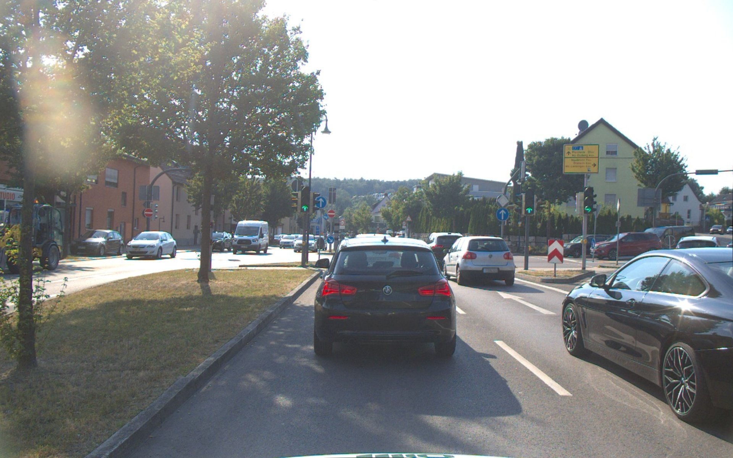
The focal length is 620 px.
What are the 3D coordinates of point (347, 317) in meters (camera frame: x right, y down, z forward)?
(-0.28, 0.98, 6.91)

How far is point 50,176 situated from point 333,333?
87.9 ft

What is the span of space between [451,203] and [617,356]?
53.9 meters

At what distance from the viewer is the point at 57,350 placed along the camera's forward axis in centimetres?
696

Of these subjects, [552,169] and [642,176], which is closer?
[552,169]

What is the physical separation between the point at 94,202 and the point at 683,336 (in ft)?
148

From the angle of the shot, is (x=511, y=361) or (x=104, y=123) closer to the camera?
(x=104, y=123)

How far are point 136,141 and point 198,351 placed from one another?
872 cm

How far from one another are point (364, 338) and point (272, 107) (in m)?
9.97

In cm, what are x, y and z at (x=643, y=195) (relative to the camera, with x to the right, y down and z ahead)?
(2354, -242, 5360)

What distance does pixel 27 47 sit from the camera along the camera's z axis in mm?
4907

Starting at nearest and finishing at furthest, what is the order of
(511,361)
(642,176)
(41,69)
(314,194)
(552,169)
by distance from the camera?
(41,69) < (511,361) < (314,194) < (552,169) < (642,176)

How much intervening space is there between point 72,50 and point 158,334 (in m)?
4.27

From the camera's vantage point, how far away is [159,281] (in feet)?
55.1

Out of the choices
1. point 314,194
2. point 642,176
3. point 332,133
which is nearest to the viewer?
point 314,194

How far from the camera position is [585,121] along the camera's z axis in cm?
7425

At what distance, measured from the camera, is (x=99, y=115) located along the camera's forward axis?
5951 millimetres

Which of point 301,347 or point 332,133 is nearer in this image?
point 301,347

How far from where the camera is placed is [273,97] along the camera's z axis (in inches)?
579

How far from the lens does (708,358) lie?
4784 mm

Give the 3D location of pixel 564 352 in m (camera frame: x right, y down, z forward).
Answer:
(2.48, 1.56, 7.98)

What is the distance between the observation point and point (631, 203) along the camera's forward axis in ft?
221

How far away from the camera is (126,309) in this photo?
428 inches
